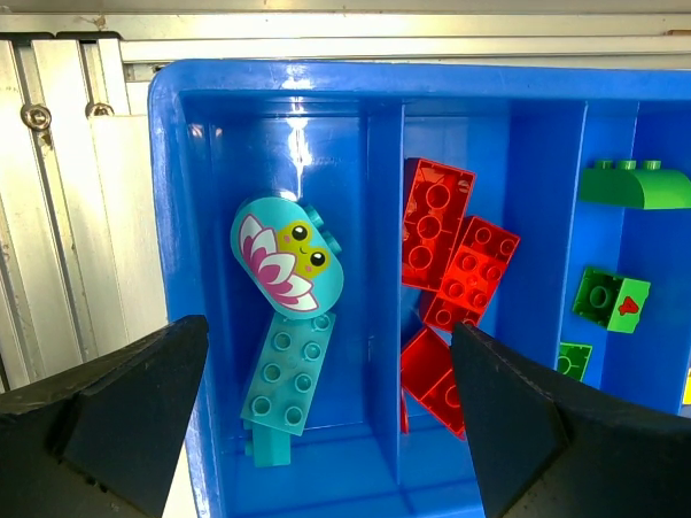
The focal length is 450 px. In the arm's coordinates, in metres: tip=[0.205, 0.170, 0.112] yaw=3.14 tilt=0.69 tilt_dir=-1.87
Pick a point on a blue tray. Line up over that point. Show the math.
Blue tray: pixel (325, 132)
Going straight down, the gripper lands at: (299, 284)
Error right in the image ≈ 0.018 m
Error up in the image ≈ 0.071 m
Image right, in the arm's axes = (cos(yaw), sin(yaw)) = (cos(3.14), sin(3.14)) = (-1.000, 0.002)
Image up, in the arm's axes = (-sin(yaw), cos(yaw)) = (-0.002, -1.000)
Move = error right × image right + error up × image up = 0.018 × (-1.000, 0.002) + 0.071 × (-0.002, -1.000) = (-0.018, -0.071) m
New position = tip + move = (0.205, 0.170) + (-0.018, -0.071) = (0.187, 0.099) m
Length of the move = √((-0.018)² + (-0.071)²) = 0.073 m
Lined up before moving (within 0.02 m)? 0.073 ≥ 0.02, so no
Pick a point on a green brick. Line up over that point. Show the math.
Green brick: pixel (611, 299)
Going straight down, the gripper lands at: (299, 284)
Error right in the image ≈ 0.181 m
Error up in the image ≈ -0.019 m
Image right, in the arm's axes = (cos(yaw), sin(yaw)) = (cos(3.14), sin(3.14)) = (-1.000, 0.002)
Image up, in the arm's axes = (-sin(yaw), cos(yaw)) = (-0.002, -1.000)
Move = error right × image right + error up × image up = 0.181 × (-1.000, 0.002) + (-0.019) × (-0.002, -1.000) = (-0.181, 0.019) m
New position = tip + move = (0.205, 0.170) + (-0.181, 0.019) = (0.024, 0.189) m
Length of the move = √((-0.181)² + 0.019²) = 0.182 m
Lined up before moving (within 0.02 m)? 0.182 ≥ 0.02, so no
